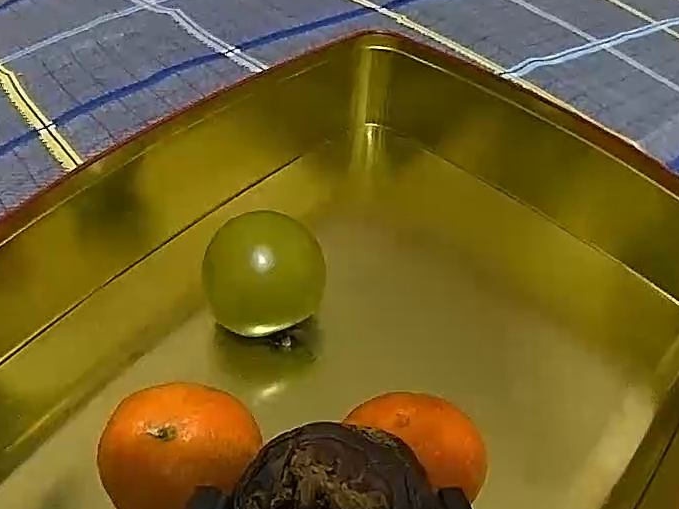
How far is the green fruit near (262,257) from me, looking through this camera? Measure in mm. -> It's 169 mm away.
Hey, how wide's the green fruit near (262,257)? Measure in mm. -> It's about 35 mm across.
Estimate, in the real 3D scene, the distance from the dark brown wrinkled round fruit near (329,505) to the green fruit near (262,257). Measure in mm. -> Roughly 87 mm.
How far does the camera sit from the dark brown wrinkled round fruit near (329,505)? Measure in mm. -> Approximately 101 mm.
